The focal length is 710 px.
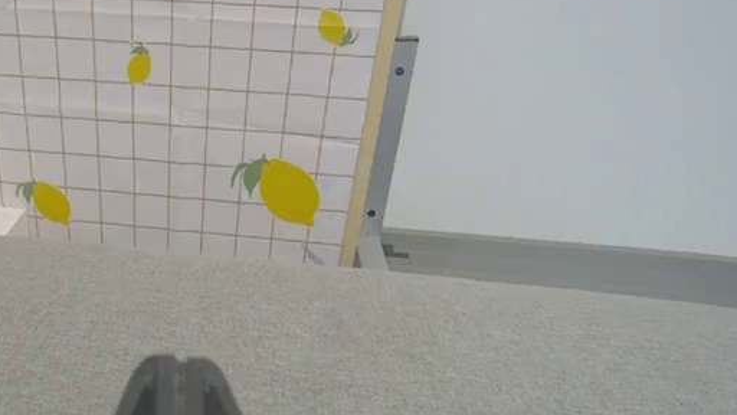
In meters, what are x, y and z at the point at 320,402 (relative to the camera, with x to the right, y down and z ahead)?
(-0.020, 0.088, 0.322)

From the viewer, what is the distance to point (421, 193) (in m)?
1.080

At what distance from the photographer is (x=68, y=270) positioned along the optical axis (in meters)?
0.379

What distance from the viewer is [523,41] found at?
1.003m

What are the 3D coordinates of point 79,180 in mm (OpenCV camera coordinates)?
(-356, -40, 853)

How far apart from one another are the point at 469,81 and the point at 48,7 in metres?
0.539

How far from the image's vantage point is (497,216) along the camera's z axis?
3.619ft

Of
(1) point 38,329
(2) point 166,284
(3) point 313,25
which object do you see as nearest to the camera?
(1) point 38,329

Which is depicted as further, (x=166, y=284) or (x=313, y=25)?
(x=313, y=25)

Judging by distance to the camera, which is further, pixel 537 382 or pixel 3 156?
pixel 3 156

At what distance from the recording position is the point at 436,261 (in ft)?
3.638

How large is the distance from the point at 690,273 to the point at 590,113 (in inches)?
11.58

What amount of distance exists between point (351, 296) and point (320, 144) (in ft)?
1.541

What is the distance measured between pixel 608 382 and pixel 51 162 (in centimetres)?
69.7

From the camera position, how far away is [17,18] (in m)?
0.769

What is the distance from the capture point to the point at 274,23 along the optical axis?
80.1 centimetres

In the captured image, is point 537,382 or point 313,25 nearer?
point 537,382

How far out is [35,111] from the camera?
32.00 inches

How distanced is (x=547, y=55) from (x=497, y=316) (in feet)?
2.165

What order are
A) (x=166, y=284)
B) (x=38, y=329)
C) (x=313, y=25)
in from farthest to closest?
1. (x=313, y=25)
2. (x=166, y=284)
3. (x=38, y=329)

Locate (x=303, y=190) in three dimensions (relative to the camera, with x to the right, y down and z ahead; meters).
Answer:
(-0.078, -0.020, 0.882)

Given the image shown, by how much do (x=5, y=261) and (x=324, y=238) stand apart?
1.812ft

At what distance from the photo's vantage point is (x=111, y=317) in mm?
345
